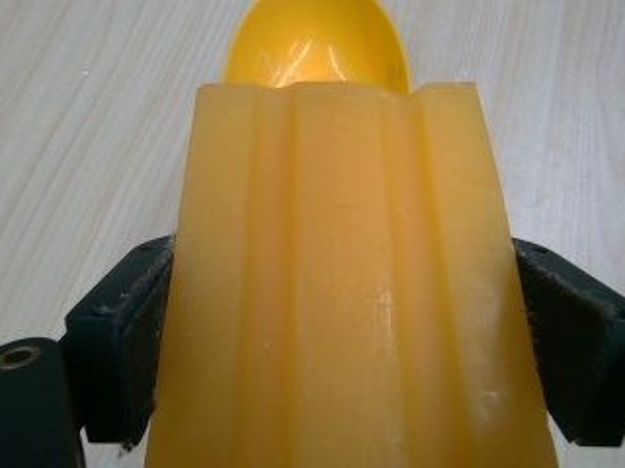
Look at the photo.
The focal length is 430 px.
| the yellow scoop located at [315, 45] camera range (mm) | 229 |
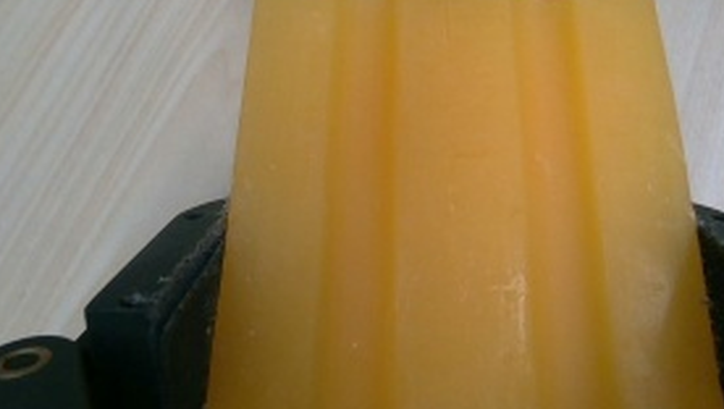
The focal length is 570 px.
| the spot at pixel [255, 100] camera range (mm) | 87 |
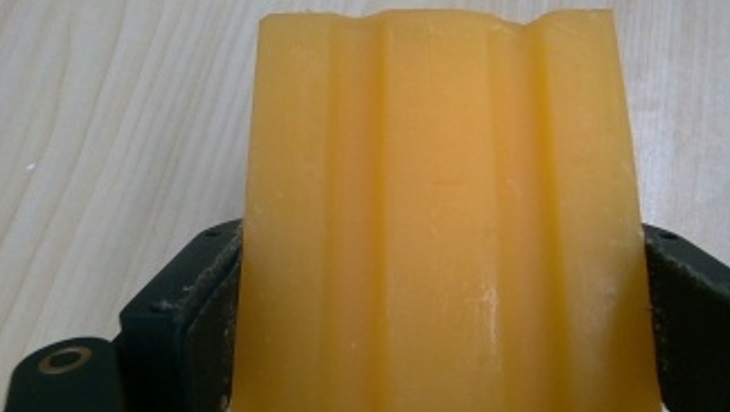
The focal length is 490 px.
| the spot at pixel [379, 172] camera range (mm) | 82 |
